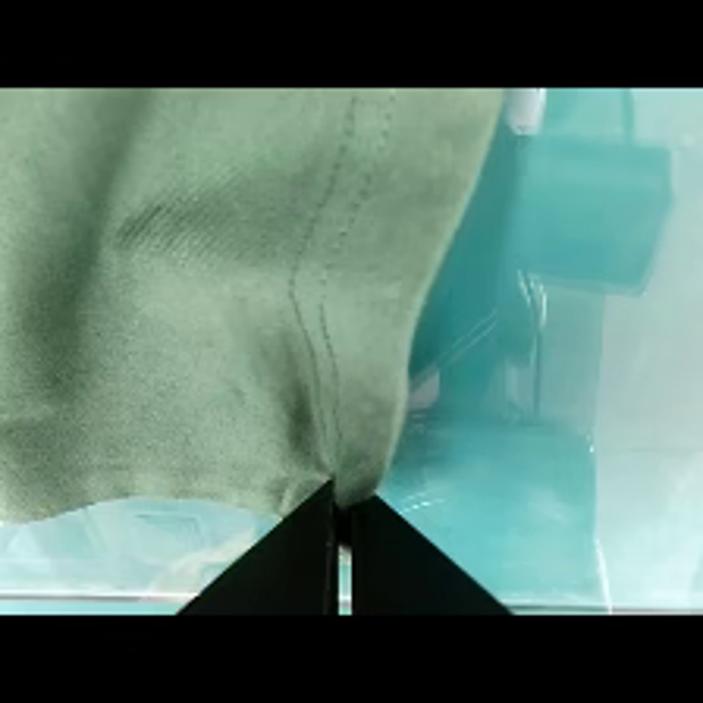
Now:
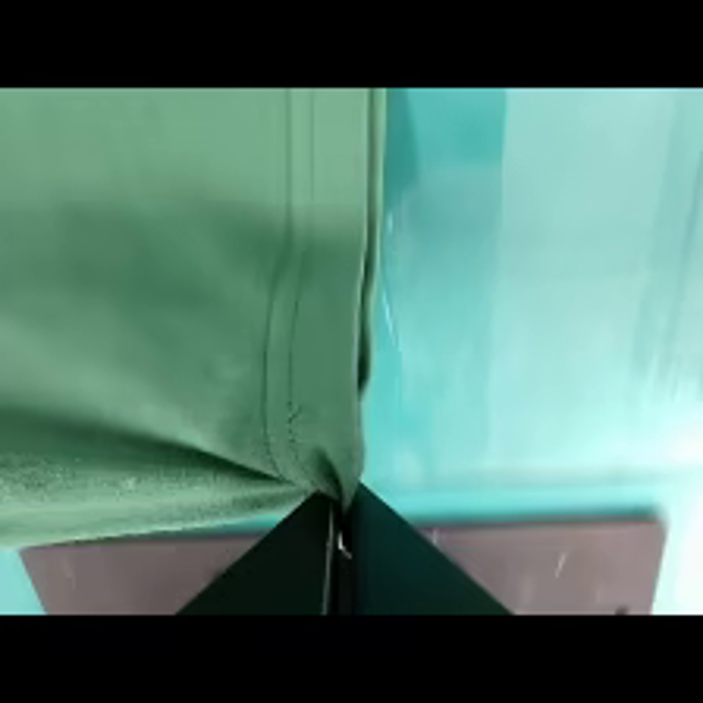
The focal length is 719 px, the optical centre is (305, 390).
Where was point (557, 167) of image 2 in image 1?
out of view
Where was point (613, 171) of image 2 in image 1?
out of view
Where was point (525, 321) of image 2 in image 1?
out of view
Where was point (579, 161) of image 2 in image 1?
out of view
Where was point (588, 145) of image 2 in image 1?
out of view
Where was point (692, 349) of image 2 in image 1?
out of view
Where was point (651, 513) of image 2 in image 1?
out of view
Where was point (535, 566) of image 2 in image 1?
out of view
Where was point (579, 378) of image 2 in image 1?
out of view
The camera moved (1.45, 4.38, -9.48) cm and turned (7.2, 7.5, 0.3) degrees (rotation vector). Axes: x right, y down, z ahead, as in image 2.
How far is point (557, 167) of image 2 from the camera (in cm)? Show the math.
Match in image 1: out of view, so can't triangulate
Depth: about 22.4 cm
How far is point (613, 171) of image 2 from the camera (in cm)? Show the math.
Match in image 1: out of view, so can't triangulate
Depth: about 22.4 cm
